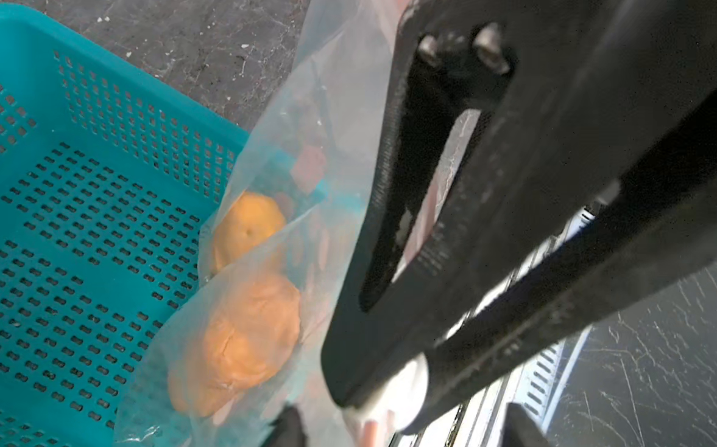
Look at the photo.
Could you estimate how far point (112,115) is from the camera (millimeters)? 382 mm
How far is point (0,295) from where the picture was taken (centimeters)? 36.2 cm
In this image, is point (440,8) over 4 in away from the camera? No
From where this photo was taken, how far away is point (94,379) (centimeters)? 35.5 cm
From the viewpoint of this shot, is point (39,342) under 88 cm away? Yes
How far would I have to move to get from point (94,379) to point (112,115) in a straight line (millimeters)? 206 mm
